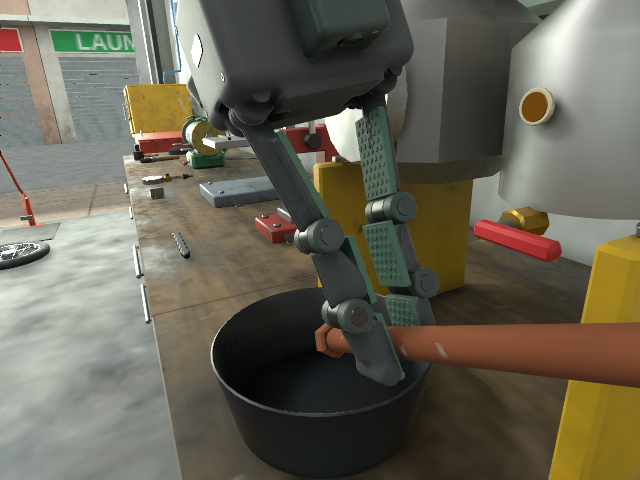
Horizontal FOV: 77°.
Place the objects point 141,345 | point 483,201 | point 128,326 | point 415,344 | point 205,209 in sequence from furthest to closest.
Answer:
point 128,326, point 141,345, point 205,209, point 483,201, point 415,344

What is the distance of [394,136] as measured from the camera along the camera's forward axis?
0.339 metres

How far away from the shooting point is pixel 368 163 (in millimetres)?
212

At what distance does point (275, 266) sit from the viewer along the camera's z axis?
718 mm

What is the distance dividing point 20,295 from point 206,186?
217.1 centimetres

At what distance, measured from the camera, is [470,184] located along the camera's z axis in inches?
21.97

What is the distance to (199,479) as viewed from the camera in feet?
1.036

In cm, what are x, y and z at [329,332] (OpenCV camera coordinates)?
(0.6, 6.3, 27.1)

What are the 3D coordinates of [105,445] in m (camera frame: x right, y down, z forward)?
(-0.767, 0.735, 1.431)

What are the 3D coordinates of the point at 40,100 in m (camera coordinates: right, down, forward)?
(-9.361, -4.672, 13.397)

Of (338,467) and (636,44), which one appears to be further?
(338,467)

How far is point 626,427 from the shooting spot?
0.732ft

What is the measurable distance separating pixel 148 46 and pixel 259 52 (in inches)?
194.64

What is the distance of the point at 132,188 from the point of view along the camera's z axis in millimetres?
1451

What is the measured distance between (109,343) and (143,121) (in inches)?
84.36

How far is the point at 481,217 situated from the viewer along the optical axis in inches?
34.24

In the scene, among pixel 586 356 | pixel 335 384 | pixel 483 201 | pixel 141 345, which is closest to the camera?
pixel 586 356

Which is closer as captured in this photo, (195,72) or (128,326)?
(195,72)

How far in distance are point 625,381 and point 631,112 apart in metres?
0.206

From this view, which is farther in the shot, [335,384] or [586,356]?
[335,384]

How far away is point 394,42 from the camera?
0.595 feet

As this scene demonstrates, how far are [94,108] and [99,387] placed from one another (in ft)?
49.669

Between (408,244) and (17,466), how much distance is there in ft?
5.762
